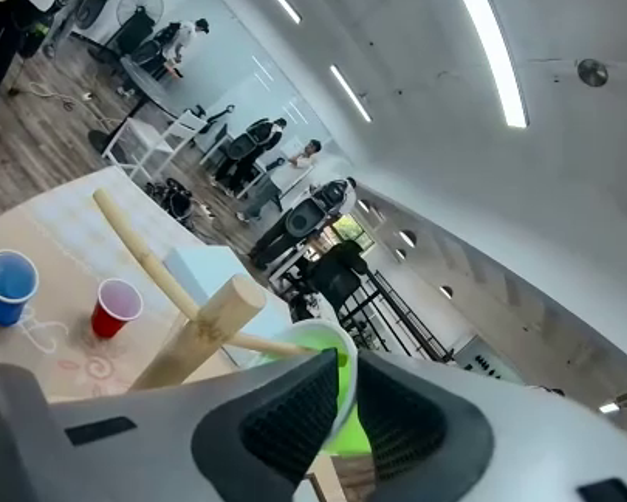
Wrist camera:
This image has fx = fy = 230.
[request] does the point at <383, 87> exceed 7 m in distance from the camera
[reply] no
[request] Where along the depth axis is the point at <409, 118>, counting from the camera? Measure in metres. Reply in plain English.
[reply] Around 4.33 m.
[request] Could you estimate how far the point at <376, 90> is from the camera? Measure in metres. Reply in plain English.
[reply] 4.50 m.
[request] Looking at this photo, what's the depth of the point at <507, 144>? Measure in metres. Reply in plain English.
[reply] About 2.57 m from the camera.
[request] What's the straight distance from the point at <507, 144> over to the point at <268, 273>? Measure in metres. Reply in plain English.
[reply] ~4.04 m
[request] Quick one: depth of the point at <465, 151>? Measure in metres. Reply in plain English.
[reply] Maybe 3.49 m.
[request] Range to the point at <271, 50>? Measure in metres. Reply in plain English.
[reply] It's 4.13 m away.
